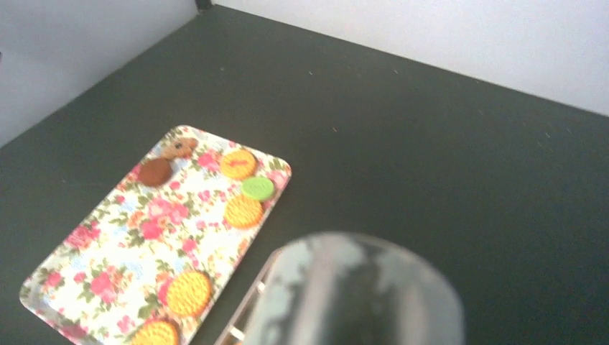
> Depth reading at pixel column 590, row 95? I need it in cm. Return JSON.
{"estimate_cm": 48.0}
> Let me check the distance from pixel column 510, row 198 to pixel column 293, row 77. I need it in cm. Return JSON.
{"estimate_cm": 39.2}
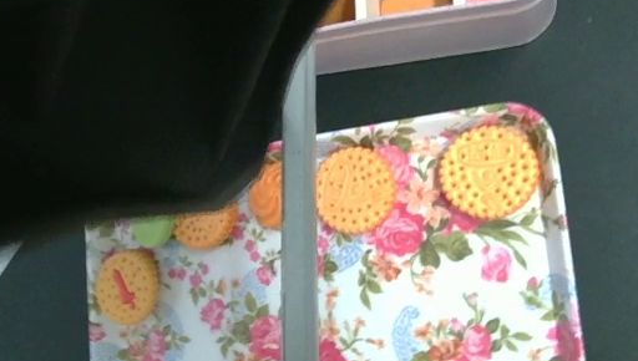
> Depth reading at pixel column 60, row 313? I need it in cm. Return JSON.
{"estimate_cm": 38.5}
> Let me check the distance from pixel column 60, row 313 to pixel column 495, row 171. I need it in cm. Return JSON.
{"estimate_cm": 31.5}
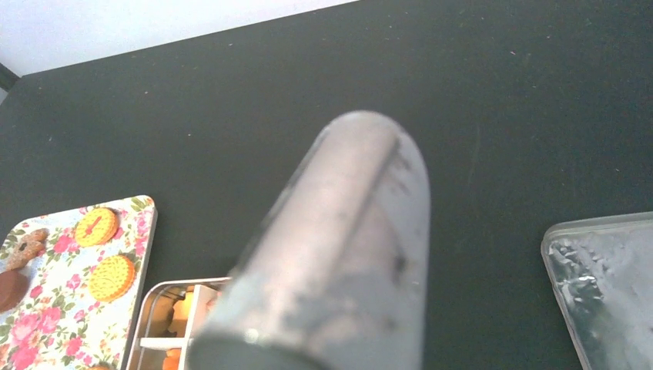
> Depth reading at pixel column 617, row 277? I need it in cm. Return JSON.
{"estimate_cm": 24.6}
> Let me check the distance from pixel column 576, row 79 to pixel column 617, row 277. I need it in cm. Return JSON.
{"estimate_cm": 21.2}
